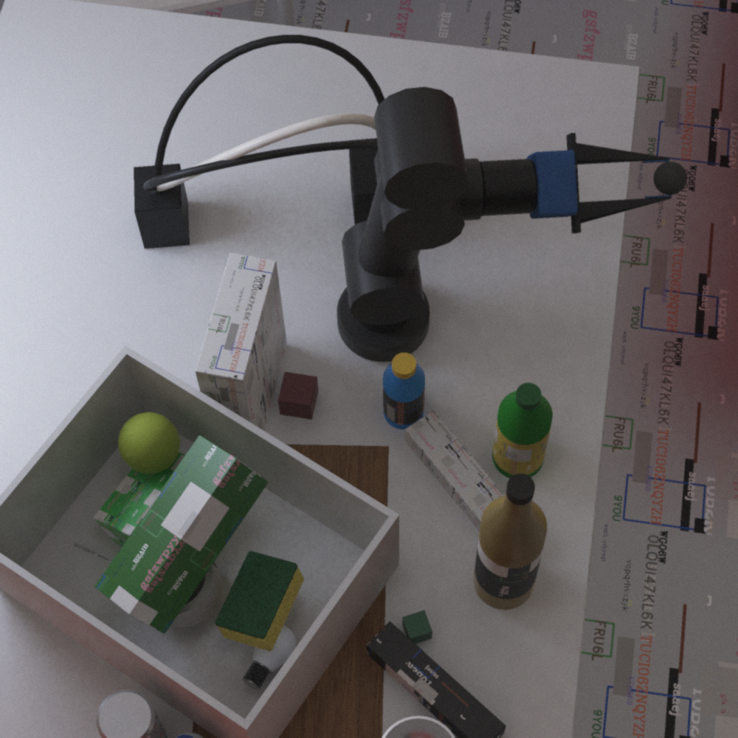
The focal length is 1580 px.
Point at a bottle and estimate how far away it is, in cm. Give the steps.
Location: (403, 392)
Opposite edges: (383, 391), (424, 391)
Size in pixels = 424 - 383 = 41 px
Actual size ≈ 5.2 cm
Depth = focal length · actual size / size in pixels = 1580 · 5.2 / 41 = 200.4 cm
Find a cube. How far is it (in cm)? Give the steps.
Location: (417, 626)
Opposite edges: (412, 614), (422, 641)
Size in pixels = √((422 - 412)² + (641 - 614)²) = 29 px
Actual size ≈ 3.5 cm
Depth = focal length · actual size / size in pixels = 1580 · 3.5 / 29 = 190.7 cm
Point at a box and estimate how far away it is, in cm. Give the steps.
Location: (432, 685)
Opposite edges: (422, 703), (448, 674)
Size in pixels = √((448 - 422)² + (703 - 674)²) = 39 px
Actual size ≈ 4.6 cm
Depth = focal length · actual size / size in pixels = 1580 · 4.6 / 39 = 186.4 cm
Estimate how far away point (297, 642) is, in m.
1.930
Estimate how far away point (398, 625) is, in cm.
194.1
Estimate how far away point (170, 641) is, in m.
1.933
